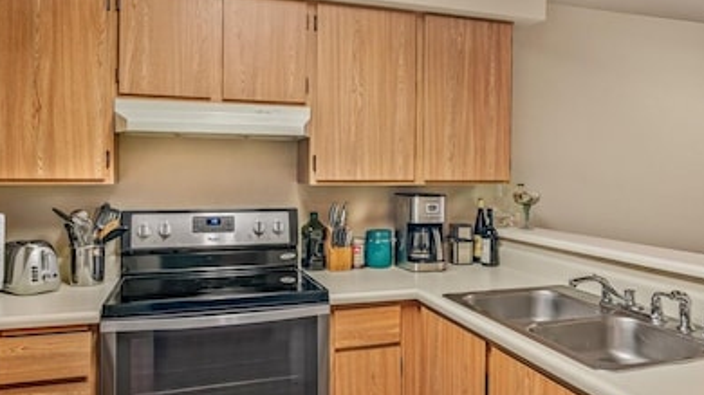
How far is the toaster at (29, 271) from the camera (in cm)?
204.1
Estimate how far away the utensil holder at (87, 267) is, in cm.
218.2
